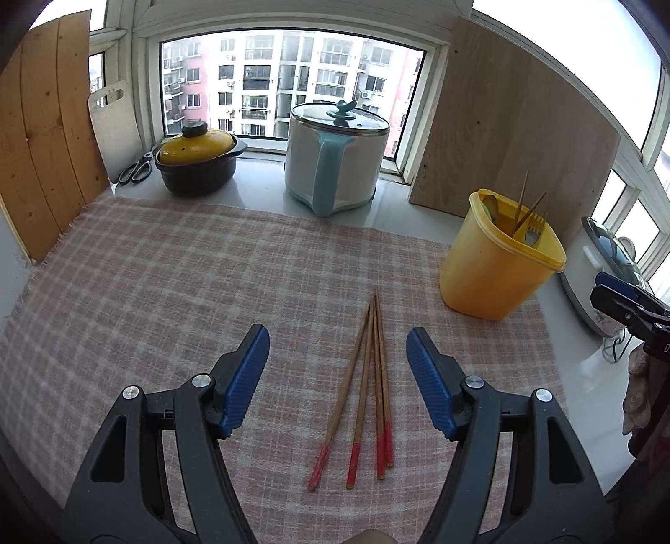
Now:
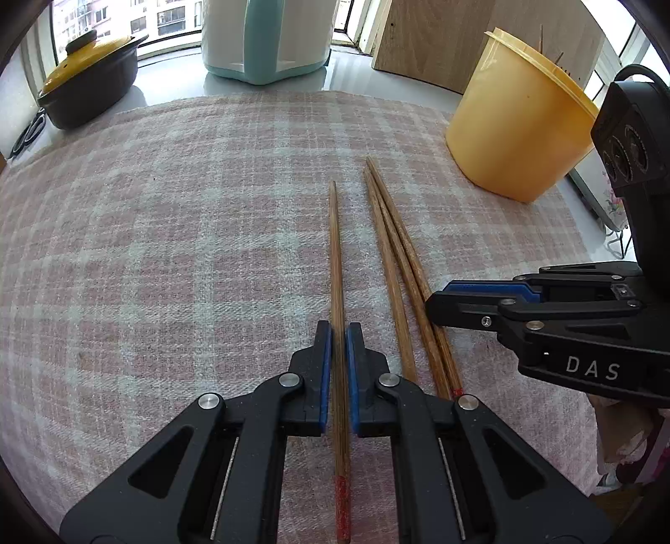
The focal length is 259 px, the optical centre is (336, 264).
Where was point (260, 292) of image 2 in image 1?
[297, 348]
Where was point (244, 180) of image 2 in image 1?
[301, 288]
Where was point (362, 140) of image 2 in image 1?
[376, 272]
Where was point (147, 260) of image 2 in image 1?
[241, 316]
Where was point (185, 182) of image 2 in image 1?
[268, 280]
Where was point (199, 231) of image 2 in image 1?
[273, 310]
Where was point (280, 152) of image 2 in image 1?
[324, 275]
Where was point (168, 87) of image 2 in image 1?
[258, 193]
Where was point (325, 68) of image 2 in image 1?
[371, 201]
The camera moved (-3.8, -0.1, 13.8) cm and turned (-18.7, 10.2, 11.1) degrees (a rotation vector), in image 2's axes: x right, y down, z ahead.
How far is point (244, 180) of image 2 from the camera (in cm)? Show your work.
Match in image 1: (301, 288)
Lens distortion: too large to triangulate
Estimated depth ~ 16.0 cm
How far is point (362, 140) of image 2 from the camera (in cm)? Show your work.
Match in image 1: (376, 272)
Lens distortion: too large to triangulate
Estimated depth ~ 20.3 cm
